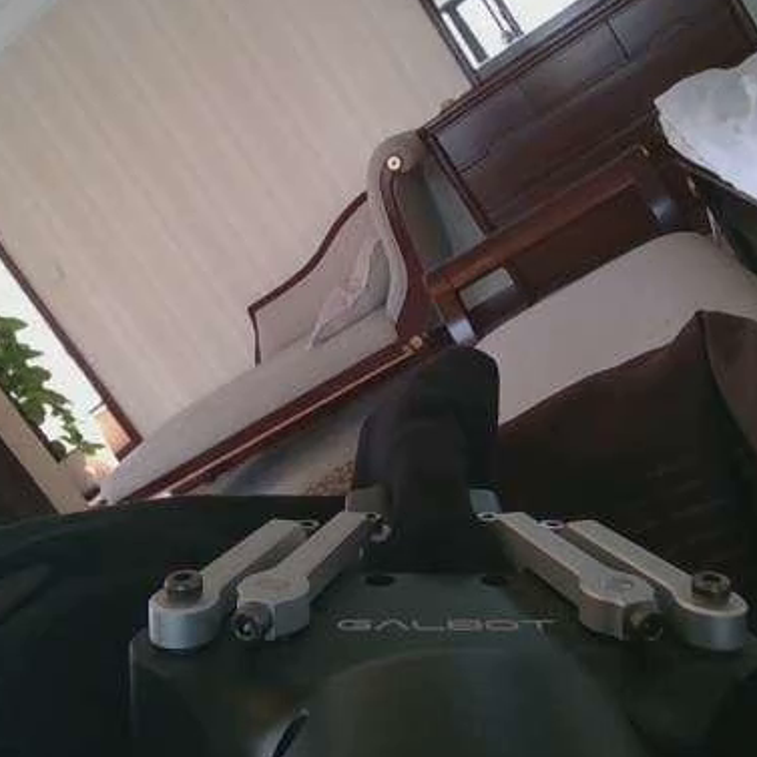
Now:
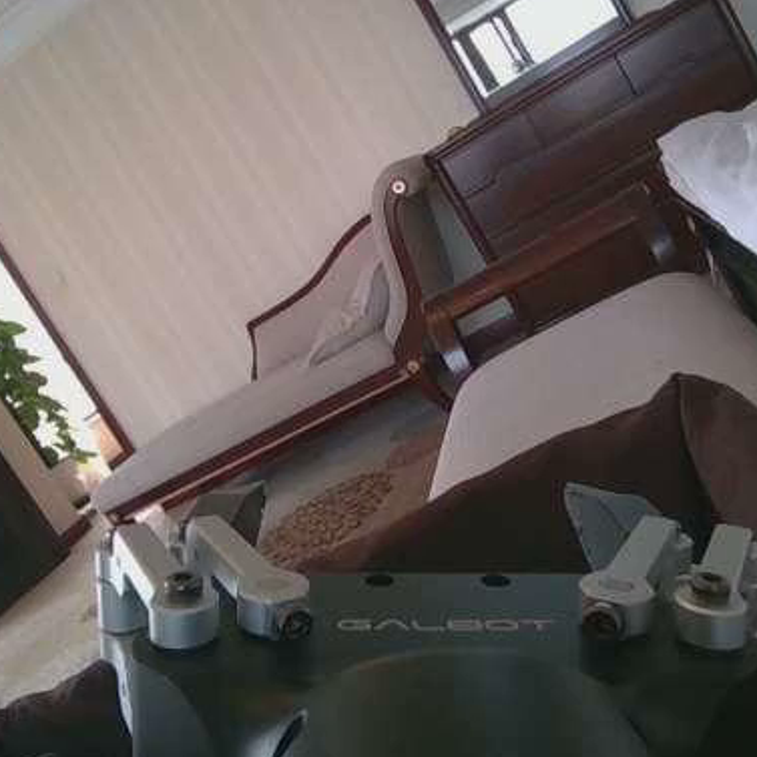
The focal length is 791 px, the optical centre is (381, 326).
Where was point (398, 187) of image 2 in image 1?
[393, 163]
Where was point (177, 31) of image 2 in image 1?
[163, 15]
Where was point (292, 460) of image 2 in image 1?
[299, 442]
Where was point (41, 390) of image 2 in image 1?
[45, 384]
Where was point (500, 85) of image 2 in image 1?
[491, 56]
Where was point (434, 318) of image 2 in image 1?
[437, 290]
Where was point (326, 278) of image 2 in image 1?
[325, 258]
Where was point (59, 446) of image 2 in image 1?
[66, 439]
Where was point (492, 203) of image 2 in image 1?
[489, 175]
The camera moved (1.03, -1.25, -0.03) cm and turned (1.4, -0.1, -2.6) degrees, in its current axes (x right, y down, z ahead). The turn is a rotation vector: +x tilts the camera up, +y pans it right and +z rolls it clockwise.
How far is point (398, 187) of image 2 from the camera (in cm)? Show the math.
Match in image 1: (393, 163)
Lens distortion: small
With the camera's turn undone = (393, 163) rotated by (-1.4, 0.1, 2.6) degrees = (401, 184)
Shift in x = 401 - 398 = 3 px, too small to triangulate
Depth by eye: about 272.0 cm
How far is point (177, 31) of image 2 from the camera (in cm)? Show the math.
Match in image 1: (163, 15)
Lens distortion: small
With the camera's turn undone = (163, 15) rotated by (-1.4, 0.1, 2.6) degrees = (180, 28)
Shift in x = 180 - 177 = 3 px, too small to triangulate
Depth by eye: about 345.1 cm
